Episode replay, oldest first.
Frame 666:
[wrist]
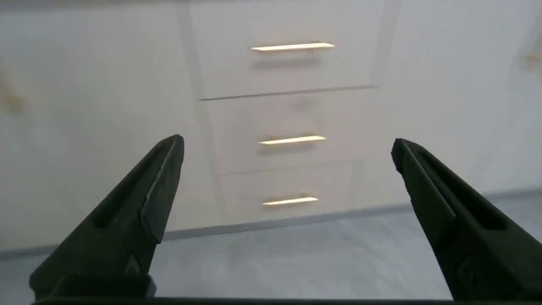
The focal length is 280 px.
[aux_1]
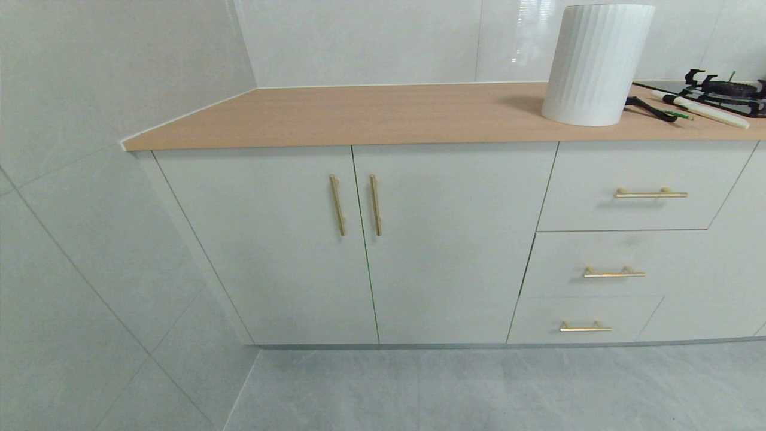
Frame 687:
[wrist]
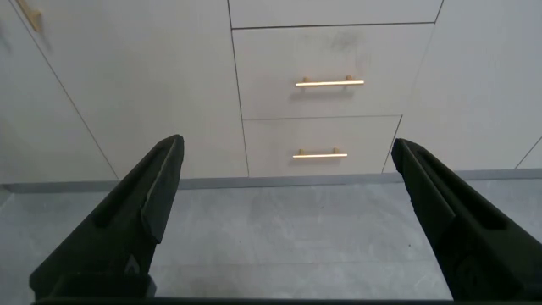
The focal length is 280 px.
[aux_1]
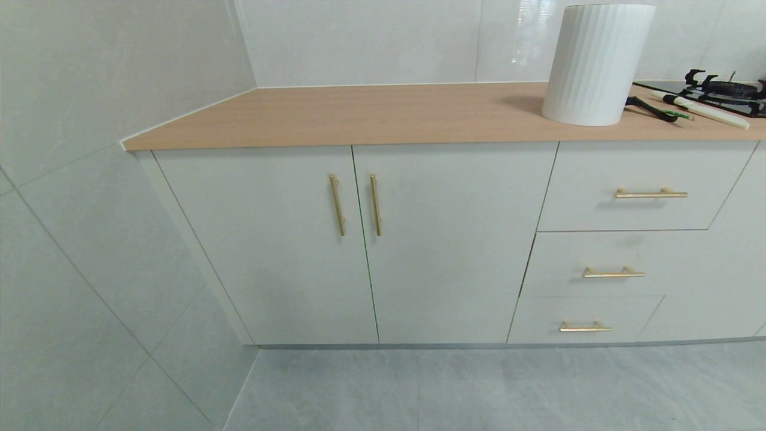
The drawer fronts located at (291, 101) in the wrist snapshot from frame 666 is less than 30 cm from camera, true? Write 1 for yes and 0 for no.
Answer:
0
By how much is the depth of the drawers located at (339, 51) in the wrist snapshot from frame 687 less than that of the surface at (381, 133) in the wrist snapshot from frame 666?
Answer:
15.0 cm
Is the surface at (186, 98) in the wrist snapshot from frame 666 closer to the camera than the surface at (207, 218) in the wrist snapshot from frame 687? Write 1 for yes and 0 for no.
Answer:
1
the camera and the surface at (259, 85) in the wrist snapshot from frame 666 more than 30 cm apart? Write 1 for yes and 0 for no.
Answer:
1
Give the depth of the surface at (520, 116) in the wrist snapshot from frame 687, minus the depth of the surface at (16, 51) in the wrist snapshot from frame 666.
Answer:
20.4 cm
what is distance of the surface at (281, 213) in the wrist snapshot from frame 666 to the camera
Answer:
around 85.7 cm
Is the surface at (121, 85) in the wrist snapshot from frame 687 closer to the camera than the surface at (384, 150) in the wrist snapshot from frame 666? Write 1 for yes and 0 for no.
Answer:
1
